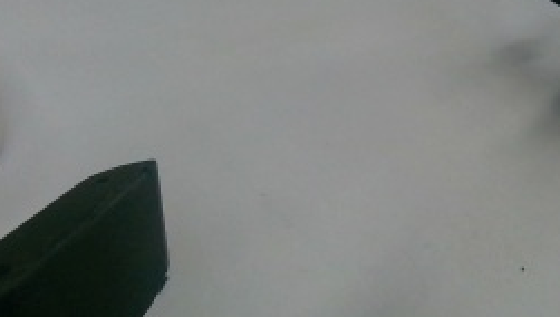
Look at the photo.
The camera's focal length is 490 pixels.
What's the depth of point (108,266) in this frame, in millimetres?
Approximately 76 mm.
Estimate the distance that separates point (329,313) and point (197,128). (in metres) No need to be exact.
They're about 0.11 m apart.
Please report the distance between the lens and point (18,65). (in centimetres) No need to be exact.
Its depth is about 24 cm.
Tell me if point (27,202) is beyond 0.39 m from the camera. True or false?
false
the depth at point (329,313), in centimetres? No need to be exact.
The camera is 18 cm from point (329,313).
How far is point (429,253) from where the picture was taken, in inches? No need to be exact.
Roughly 9 in from the viewpoint.
